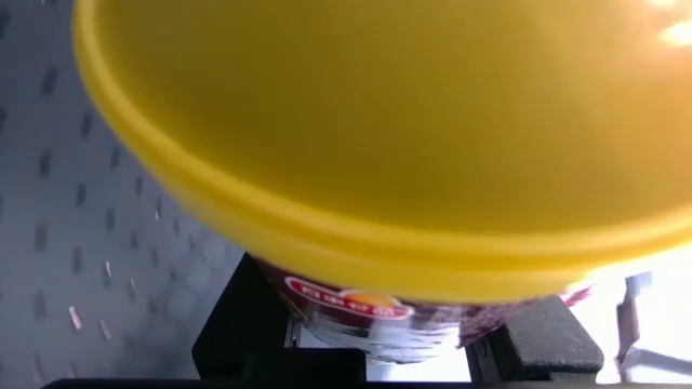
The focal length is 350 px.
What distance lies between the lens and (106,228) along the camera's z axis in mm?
195

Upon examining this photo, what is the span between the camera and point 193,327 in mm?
286

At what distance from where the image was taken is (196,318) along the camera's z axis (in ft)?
0.948
